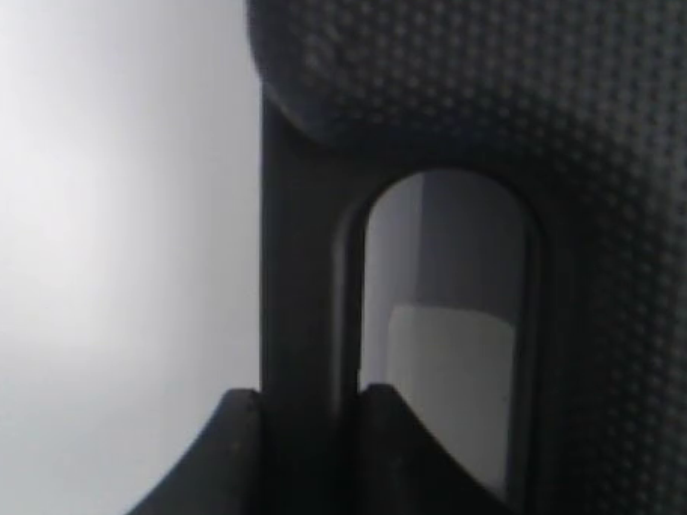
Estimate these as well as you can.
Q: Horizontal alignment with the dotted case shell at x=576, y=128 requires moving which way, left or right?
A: My answer: right.
